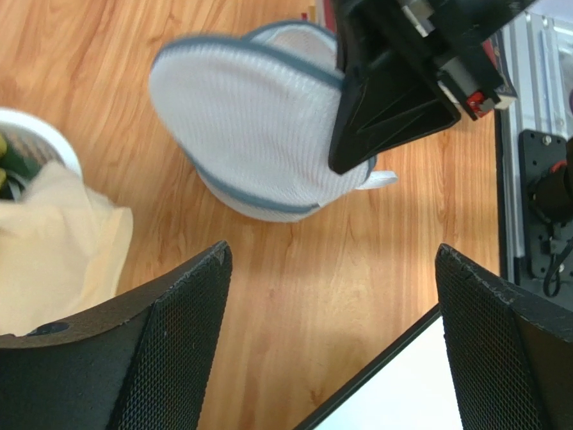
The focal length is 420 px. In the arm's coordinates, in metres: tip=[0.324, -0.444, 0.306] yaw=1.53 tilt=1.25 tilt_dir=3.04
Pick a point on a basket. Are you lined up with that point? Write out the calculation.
Basket: pixel (35, 128)
Going straight down, the gripper lands at: (282, 324)
Offset right in the picture ≈ -0.214 m
Offset up in the picture ≈ 0.140 m
Picture right, in the arm's axes = (cos(yaw), sin(yaw)) = (cos(1.53), sin(1.53)) = (0.041, 0.999)
Picture up, in the arm's axes = (-sin(yaw), cos(yaw)) = (-0.999, 0.041)
Move = offset right × picture right + offset up × picture up = -0.214 × (0.041, 0.999) + 0.140 × (-0.999, 0.041) = (-0.149, -0.208) m
Goal = tip + move = (0.324, -0.444) + (-0.149, -0.208) = (0.175, -0.652) m
Length of the move = √((-0.149)² + (-0.208)²) = 0.256 m
Lined up (within 0.02 m)? 0.256 ≥ 0.02, so no
